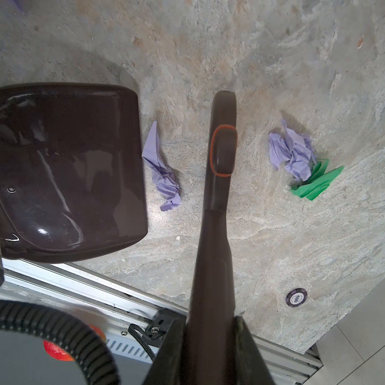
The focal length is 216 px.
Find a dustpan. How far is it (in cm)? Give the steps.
Pixel: (55, 167)
Edge pixels: (25, 83), (27, 259)
Size in pixels = √((27 - 25)² + (259 - 83)²) = 176 px
True size ≈ 17.6 cm
Distance from the camera = focal length · true size / size in pixels = 216 · 17.6 / 176 = 21.6 cm
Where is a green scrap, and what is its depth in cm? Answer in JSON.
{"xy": [317, 181], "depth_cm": 27.5}
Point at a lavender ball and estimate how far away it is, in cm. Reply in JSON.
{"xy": [292, 156], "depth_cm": 26.1}
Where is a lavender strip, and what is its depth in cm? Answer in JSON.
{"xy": [161, 167], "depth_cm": 26.0}
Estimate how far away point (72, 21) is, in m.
0.196
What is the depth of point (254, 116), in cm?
25.5
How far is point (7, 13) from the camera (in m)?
0.187
